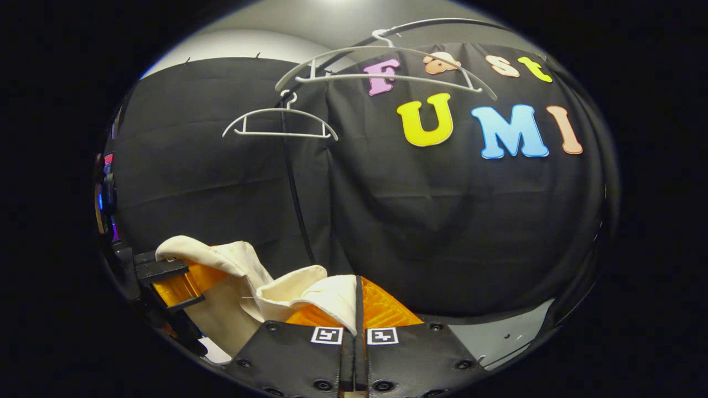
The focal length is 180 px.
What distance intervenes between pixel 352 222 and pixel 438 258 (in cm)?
55.2

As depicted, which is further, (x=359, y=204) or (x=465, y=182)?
(x=359, y=204)

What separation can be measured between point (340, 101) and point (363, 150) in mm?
471

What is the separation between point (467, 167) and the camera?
66.3cm

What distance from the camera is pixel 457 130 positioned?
67.0cm

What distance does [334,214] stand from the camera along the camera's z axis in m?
1.13

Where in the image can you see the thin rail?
(442,21)

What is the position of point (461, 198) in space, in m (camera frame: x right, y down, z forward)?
(0.478, -0.026, 0.694)

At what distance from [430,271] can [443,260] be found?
0.10m

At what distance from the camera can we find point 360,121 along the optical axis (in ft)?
3.31

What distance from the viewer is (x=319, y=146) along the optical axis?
105.6cm

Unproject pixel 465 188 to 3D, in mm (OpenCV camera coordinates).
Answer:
(491, -74, 679)

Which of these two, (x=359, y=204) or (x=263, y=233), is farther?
(x=359, y=204)

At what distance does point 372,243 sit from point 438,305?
23.60 inches

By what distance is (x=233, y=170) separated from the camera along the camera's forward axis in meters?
0.66

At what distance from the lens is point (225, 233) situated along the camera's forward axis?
0.64 meters

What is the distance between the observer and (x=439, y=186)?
75.9 centimetres

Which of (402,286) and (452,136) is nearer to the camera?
(452,136)
